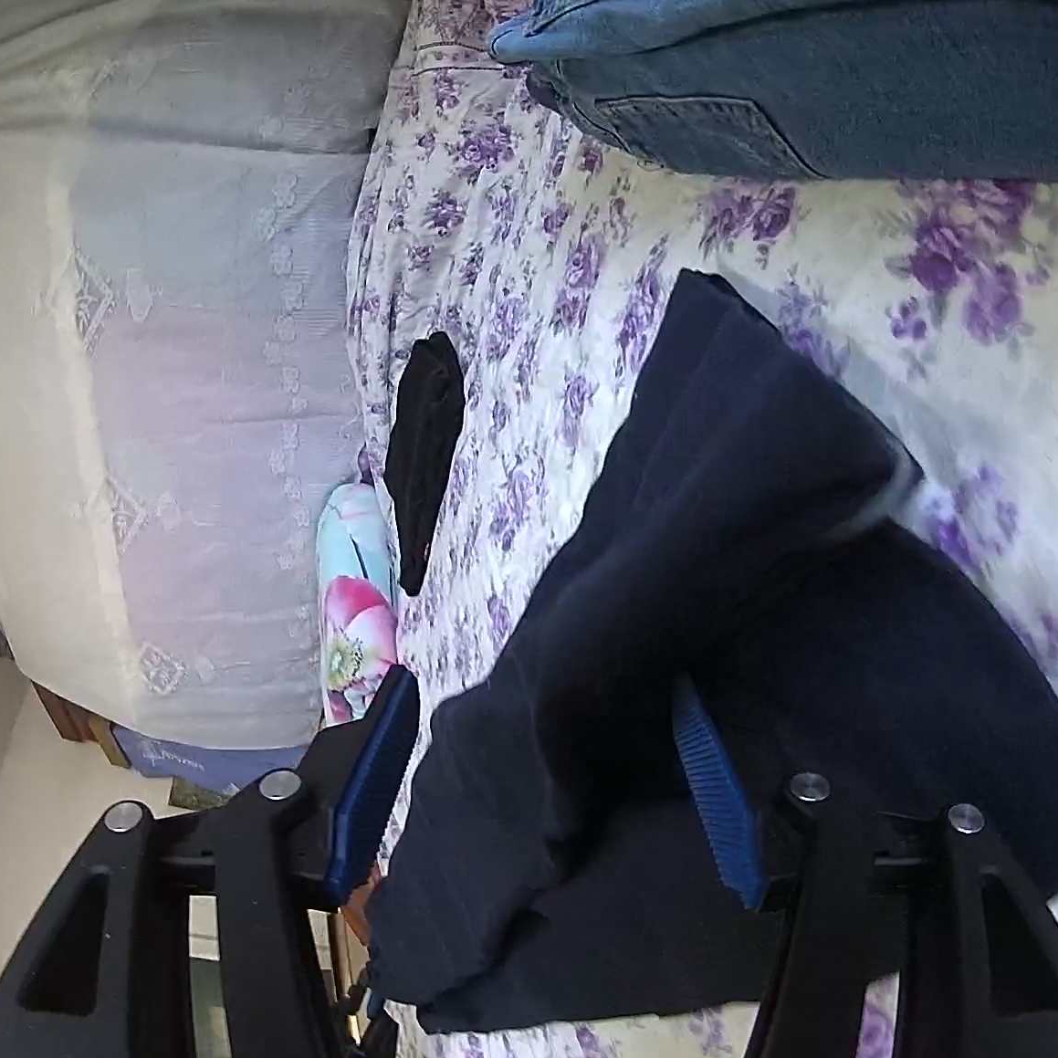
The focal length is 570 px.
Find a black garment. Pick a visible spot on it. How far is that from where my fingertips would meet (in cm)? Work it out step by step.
Where the fingertips would meet: at (552, 689), depth ≈ 12.9 cm
Black garment: at (433, 388), depth ≈ 60.1 cm
Ahead = object depth - fingertip depth = 60.1 - 12.9 = 47.2 cm
Right of the fingertips ≈ -12.8 cm
Down from the fingertips ≈ -19.8 cm
Straight-line distance = sqrt(ahead^2 + right^2 + down^2) = sqrt(47.2^2 + (-12.8)^2 + (-19.8)^2) = 52.8 cm
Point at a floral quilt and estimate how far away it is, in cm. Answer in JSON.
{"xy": [514, 223], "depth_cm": 46.3}
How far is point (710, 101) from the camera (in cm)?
12.6
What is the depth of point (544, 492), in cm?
32.7
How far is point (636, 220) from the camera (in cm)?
23.4
